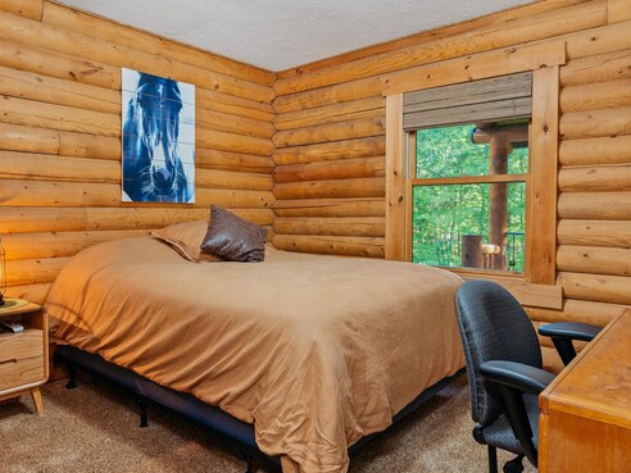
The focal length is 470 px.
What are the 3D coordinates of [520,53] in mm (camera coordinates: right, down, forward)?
(1505, -1355, 3469)

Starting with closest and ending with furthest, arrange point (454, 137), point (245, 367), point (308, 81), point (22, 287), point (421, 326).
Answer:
point (245, 367) → point (421, 326) → point (22, 287) → point (454, 137) → point (308, 81)

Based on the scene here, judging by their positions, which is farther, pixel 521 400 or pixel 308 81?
pixel 308 81

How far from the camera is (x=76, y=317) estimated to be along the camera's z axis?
117 inches

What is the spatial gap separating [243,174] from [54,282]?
83.5 inches

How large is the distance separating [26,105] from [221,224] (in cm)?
157

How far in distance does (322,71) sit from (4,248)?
322 centimetres

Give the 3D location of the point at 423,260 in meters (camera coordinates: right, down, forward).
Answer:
(0.95, 0.21, 4.14)

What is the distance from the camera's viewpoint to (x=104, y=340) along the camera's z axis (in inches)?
108

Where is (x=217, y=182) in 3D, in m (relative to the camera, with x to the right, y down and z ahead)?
(-0.96, -0.53, 4.50)

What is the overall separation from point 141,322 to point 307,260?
137 centimetres

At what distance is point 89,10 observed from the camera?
3.42m

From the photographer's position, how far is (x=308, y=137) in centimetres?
483

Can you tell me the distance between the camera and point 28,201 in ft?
10.4

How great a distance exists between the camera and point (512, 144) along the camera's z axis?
3674 mm

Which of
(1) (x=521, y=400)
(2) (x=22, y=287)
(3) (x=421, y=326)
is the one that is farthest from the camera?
(2) (x=22, y=287)

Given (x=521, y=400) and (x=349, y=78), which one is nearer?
(x=521, y=400)

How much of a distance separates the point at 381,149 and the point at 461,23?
3.93 feet

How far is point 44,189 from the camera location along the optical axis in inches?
128

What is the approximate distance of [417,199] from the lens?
4196 millimetres

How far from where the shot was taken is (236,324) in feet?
6.82

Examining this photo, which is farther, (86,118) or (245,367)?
(86,118)

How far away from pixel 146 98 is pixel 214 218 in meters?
1.21
